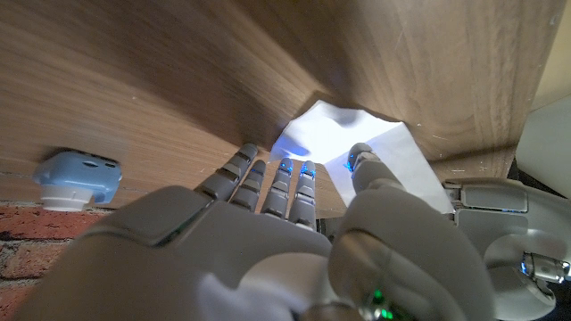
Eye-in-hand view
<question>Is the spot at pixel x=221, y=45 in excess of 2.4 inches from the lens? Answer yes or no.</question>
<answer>Yes.</answer>
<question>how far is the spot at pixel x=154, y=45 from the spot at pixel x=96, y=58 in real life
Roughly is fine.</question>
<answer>Taking depth into account, the spot at pixel x=96, y=58 and the spot at pixel x=154, y=45 are 1 inch apart.</answer>
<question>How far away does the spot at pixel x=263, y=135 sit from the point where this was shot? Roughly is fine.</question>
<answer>Measured from the camera, the spot at pixel x=263, y=135 is 6 inches away.</answer>
